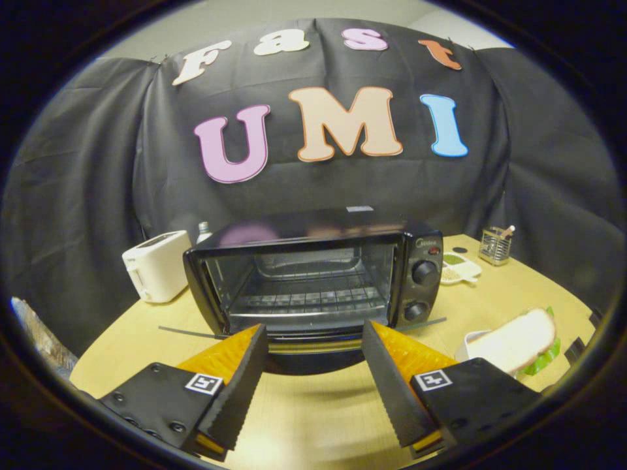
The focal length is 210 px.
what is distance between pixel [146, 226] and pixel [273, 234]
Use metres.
0.789
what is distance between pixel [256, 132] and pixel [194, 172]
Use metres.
0.281
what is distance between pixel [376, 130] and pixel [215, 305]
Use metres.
0.709
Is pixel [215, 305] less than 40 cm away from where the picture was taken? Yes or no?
Yes
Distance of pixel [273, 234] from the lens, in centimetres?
27.0
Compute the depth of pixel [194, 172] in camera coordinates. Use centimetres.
66.7
